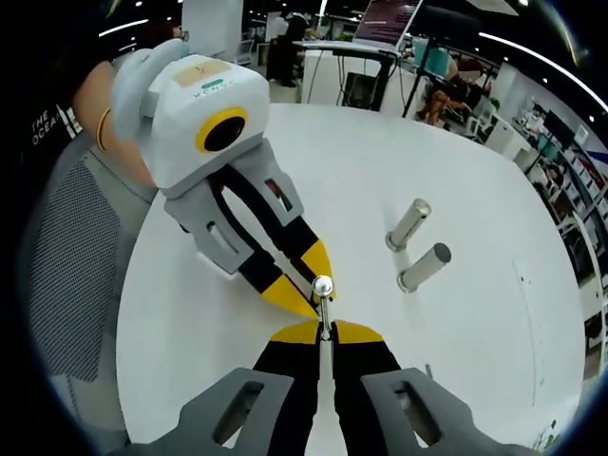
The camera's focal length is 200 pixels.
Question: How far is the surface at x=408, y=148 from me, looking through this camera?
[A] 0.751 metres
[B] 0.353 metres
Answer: B

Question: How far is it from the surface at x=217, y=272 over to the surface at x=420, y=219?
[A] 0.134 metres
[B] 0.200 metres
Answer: B

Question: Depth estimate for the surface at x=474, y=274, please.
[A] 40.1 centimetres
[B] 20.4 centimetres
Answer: B

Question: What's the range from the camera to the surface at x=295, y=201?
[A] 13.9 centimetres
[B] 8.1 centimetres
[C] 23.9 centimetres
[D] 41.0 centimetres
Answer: A

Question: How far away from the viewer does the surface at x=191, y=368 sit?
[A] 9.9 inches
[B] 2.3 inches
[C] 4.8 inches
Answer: C

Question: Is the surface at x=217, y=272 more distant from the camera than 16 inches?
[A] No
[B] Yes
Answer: A

